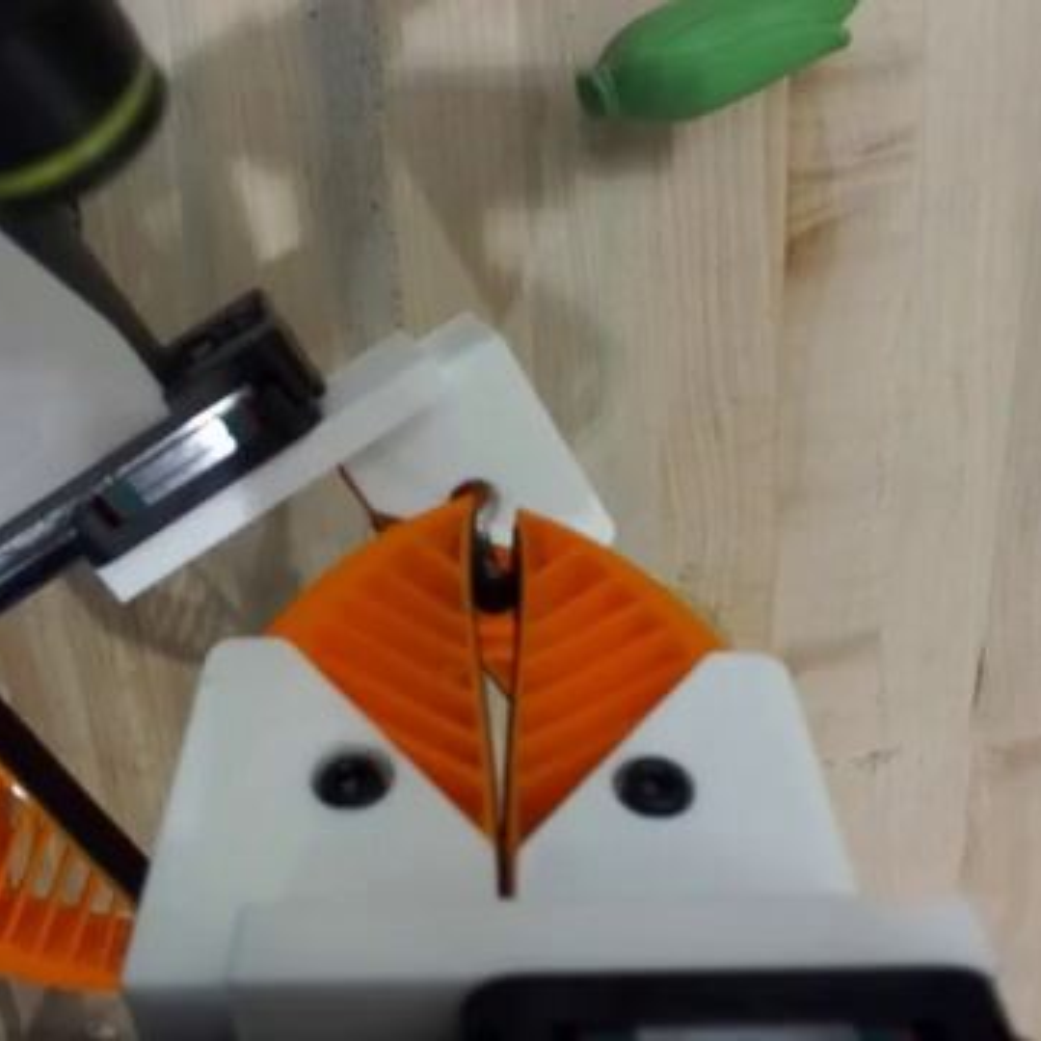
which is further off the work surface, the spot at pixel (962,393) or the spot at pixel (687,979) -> the spot at pixel (687,979)
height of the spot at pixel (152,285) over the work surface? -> about 0.000 meters
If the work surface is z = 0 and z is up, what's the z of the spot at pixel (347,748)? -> about 0.291 meters
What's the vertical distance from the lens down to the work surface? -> about 0.377 meters
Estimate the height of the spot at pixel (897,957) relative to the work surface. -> about 0.319 meters
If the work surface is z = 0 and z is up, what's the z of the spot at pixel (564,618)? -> about 0.269 meters
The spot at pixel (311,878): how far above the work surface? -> about 0.305 meters
